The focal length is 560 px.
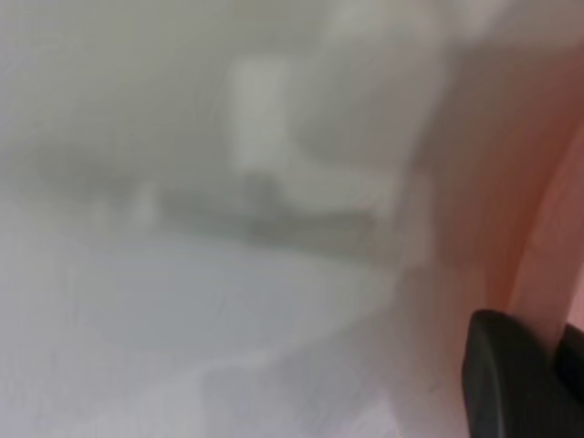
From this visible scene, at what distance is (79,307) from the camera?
4.90 inches

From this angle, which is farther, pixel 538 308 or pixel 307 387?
pixel 307 387

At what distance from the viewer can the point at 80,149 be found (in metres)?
0.116

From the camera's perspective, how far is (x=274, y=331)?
0.475 ft

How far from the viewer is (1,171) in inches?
4.39

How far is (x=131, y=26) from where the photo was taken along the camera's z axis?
4.44 inches

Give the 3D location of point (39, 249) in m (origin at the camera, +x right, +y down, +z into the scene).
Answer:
(-0.054, 0.005, 0.118)

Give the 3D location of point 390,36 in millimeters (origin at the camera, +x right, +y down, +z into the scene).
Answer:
(22, -45, 135)

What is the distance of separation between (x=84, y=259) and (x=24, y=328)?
19 mm

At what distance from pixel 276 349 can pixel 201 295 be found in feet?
0.086

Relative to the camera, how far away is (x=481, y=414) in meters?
0.115

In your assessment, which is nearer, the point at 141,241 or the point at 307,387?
the point at 141,241

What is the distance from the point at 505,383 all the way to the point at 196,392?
0.077 m

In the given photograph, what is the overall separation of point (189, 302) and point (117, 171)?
0.036 metres

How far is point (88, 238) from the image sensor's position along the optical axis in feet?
0.398

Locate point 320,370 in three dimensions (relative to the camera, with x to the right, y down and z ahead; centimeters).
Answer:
(0.6, 3.9, 15.1)

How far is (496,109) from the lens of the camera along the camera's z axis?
0.143 meters

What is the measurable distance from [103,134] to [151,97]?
0.042 feet

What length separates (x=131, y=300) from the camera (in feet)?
0.421

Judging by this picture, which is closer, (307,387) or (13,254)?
(13,254)

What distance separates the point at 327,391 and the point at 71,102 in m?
0.097
